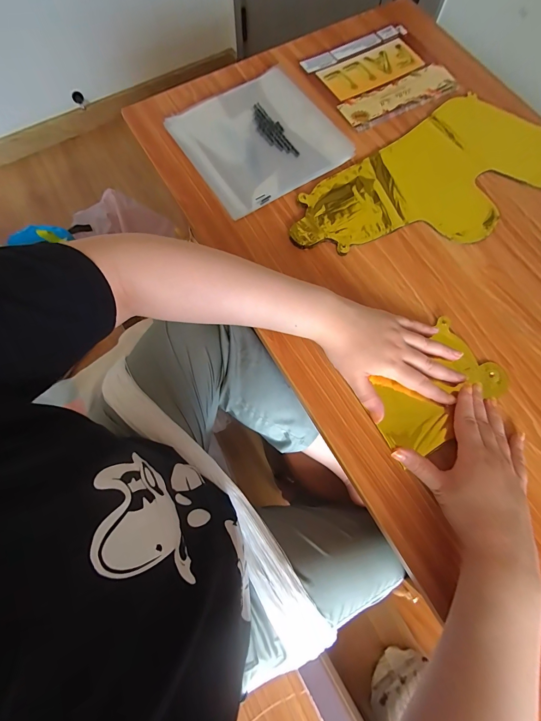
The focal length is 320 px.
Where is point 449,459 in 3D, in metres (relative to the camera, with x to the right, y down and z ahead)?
(0.189, 0.105, 0.342)

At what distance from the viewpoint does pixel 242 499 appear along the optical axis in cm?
52.1

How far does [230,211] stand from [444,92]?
0.391 meters

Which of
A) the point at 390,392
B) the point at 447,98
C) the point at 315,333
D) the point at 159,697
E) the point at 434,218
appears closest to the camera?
the point at 159,697

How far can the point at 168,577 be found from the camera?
0.819 ft

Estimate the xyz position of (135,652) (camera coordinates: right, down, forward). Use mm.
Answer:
(-82, 177, 196)

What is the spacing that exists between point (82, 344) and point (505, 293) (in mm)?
490

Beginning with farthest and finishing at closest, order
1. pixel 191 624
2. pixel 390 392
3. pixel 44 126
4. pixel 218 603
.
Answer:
1. pixel 44 126
2. pixel 390 392
3. pixel 218 603
4. pixel 191 624

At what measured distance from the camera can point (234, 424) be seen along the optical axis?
1.103 m

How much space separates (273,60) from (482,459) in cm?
63.4

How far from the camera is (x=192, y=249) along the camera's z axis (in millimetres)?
328

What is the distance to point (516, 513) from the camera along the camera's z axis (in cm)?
28.2

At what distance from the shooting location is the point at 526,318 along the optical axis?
397 mm

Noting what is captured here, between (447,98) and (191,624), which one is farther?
(447,98)

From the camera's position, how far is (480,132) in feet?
1.569

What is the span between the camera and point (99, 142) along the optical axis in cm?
141.0

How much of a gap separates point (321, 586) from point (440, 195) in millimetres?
590

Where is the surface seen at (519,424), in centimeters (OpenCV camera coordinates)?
(28.3, 7.3, 36.7)

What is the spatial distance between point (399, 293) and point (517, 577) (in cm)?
30.4

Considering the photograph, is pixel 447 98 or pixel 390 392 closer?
pixel 390 392

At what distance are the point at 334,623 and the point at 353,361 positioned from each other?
1.376 feet

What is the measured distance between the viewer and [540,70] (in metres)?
0.693

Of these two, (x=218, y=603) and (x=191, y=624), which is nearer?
(x=191, y=624)
